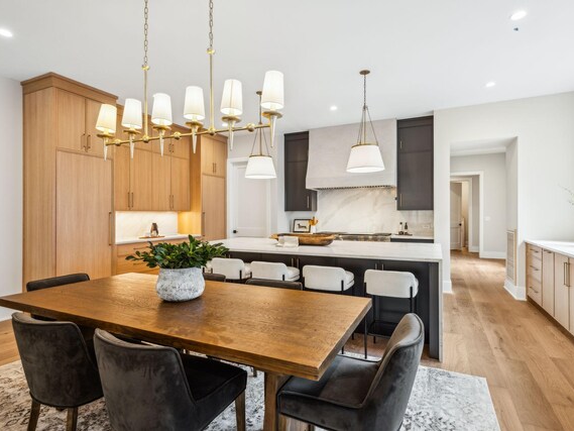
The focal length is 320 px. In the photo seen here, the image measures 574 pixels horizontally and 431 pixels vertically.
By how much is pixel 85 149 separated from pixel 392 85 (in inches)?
153

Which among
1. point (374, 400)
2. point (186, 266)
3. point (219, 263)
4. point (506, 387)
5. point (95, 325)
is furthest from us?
point (219, 263)

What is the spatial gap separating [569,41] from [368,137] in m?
2.71

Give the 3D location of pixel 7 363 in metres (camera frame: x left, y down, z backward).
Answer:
(2.30, 1.22, -2.61)

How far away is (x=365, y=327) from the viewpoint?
2673 mm

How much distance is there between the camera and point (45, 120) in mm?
3586

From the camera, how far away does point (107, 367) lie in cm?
114

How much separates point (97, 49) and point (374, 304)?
3.66 metres

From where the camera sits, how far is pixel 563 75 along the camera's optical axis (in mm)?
3650

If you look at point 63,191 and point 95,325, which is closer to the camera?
point 95,325

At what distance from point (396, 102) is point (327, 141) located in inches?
58.4

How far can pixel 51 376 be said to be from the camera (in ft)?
4.61

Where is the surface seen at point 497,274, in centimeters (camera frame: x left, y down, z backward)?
(-409, 113, -614)

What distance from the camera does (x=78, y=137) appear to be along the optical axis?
12.6 ft

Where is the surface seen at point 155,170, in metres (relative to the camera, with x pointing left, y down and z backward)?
(2.15, -0.75, -5.19)

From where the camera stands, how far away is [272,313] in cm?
155

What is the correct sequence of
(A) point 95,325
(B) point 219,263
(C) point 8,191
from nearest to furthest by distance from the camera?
(A) point 95,325
(B) point 219,263
(C) point 8,191

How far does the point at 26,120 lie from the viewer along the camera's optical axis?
3751 millimetres

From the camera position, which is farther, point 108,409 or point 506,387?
point 506,387

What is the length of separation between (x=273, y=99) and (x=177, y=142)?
164 inches

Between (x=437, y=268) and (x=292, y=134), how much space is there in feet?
13.9

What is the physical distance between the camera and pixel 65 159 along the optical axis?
12.1 feet
